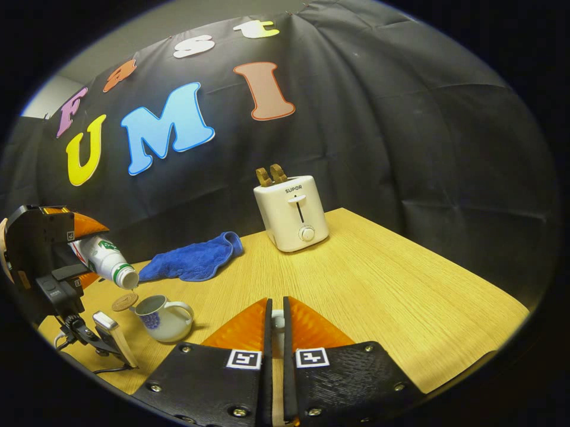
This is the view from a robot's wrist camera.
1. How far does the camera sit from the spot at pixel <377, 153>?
508 mm
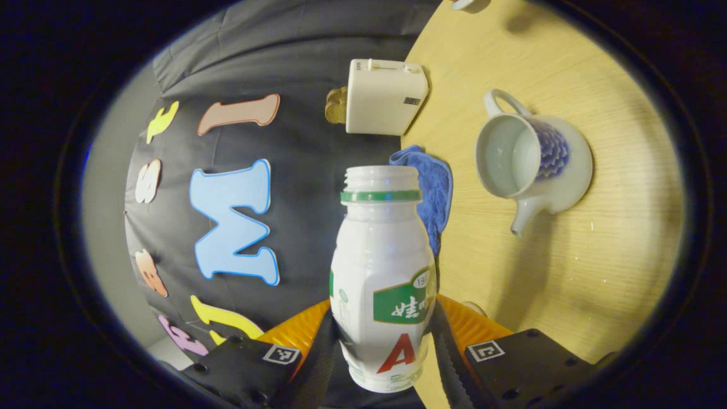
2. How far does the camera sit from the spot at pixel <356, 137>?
554 mm
